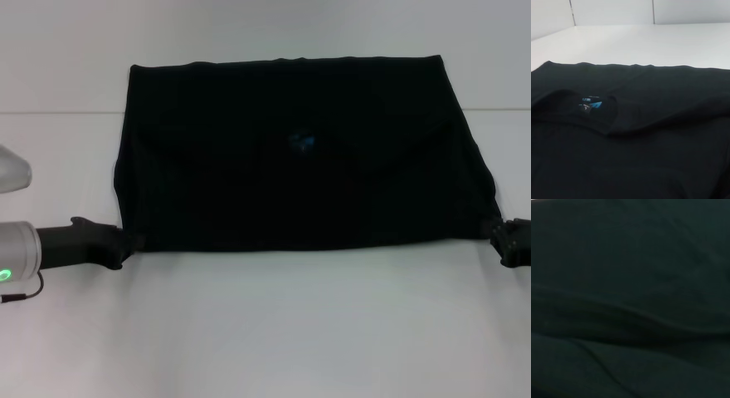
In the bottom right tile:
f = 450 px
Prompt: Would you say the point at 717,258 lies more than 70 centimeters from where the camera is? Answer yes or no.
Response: No.

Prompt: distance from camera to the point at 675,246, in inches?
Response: I'd say 17.6 inches.

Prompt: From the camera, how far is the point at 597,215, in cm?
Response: The camera is 47.5 centimeters from the point at 597,215.

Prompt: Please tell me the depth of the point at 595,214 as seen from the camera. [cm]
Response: I'd estimate 47.8 centimeters.

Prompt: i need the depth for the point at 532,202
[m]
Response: Somewhere near 0.477 meters.

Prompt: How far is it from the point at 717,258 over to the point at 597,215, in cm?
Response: Roughly 13.3 centimeters.

